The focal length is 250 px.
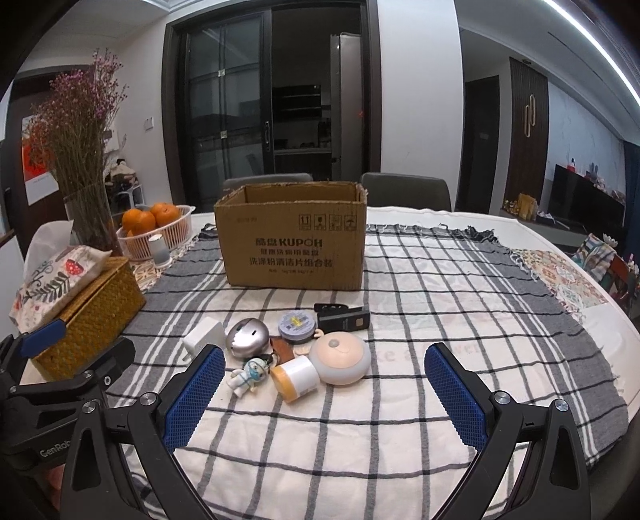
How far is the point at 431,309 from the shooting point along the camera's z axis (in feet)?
1.179

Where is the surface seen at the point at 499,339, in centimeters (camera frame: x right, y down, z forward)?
(26.1, 9.4, 29.0)

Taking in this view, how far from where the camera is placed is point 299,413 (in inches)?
8.83

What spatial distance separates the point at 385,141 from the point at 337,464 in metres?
1.647

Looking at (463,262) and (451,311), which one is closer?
(451,311)

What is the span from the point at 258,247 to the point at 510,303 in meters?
0.453

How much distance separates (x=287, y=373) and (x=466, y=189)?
12.433ft

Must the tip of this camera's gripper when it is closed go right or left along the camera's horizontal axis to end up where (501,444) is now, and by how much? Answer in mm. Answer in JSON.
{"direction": "right", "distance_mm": 48}

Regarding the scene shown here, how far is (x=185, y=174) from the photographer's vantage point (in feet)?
5.298

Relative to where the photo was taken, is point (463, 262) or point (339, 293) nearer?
point (339, 293)

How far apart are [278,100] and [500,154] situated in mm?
3083

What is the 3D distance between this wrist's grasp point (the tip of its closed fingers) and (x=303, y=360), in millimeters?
124

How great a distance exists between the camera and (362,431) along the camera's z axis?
20.5cm

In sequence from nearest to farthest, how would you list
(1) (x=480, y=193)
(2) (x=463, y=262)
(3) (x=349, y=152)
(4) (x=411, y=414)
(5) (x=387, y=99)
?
(4) (x=411, y=414)
(2) (x=463, y=262)
(5) (x=387, y=99)
(3) (x=349, y=152)
(1) (x=480, y=193)

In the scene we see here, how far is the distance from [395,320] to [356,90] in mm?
1754

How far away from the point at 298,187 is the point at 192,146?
1.634m

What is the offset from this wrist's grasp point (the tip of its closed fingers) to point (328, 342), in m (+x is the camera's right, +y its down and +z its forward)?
(0.004, 0.038, 0.142)

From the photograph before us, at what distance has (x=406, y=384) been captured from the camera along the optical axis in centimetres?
25.1

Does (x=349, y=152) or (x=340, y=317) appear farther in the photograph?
(x=349, y=152)

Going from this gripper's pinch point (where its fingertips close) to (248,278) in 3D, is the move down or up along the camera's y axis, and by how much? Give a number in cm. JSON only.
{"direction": "up", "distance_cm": 3.2}

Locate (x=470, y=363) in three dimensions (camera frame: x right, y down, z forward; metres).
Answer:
(0.189, 0.114, 0.263)

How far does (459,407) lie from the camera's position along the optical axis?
0.235ft

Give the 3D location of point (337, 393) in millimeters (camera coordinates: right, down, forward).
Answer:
(15, 127, 246)

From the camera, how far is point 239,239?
0.364 metres

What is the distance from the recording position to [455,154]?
1393 mm

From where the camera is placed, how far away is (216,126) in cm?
142.7

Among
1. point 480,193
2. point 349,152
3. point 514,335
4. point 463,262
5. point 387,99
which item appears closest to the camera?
point 514,335
